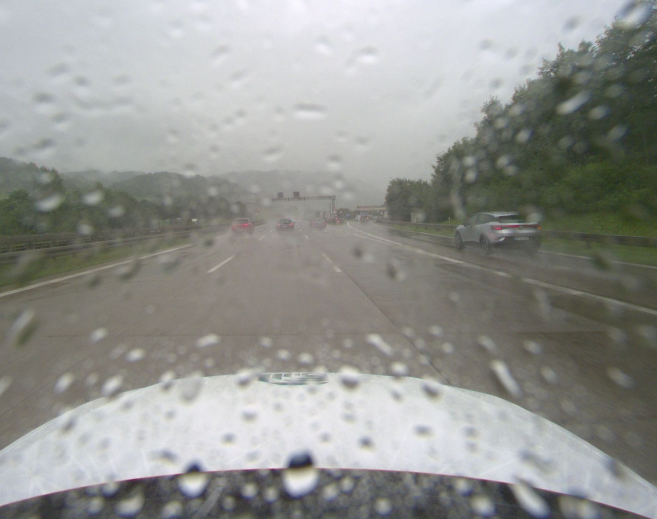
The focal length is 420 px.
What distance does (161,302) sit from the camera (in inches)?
306

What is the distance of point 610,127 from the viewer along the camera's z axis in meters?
33.0

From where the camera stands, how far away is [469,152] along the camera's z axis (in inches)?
1883

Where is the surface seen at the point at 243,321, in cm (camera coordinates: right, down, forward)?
(-130, 89, 625)

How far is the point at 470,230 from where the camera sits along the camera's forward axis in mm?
17587

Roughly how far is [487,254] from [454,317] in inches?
412

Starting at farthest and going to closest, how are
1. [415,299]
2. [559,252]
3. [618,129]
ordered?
[618,129] > [559,252] > [415,299]

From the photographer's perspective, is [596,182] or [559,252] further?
[596,182]

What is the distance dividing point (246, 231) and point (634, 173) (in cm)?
2641

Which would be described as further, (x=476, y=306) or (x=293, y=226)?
(x=293, y=226)

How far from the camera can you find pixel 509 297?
826cm

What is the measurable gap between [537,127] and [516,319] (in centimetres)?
3814

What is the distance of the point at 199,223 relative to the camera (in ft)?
116

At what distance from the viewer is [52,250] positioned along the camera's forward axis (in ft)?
45.6

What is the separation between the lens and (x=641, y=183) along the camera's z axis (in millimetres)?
22233

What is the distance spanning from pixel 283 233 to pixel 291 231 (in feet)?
2.46

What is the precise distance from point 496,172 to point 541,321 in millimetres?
40231

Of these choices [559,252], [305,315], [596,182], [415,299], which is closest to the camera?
[305,315]

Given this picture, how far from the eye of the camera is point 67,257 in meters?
13.5

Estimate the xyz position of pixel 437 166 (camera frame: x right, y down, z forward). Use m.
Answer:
(13.49, -11.86, 53.77)

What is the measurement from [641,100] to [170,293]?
34819 millimetres

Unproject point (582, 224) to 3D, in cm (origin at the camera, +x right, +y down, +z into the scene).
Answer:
(1326, -195, 2355)

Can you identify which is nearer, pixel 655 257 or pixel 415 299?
pixel 415 299
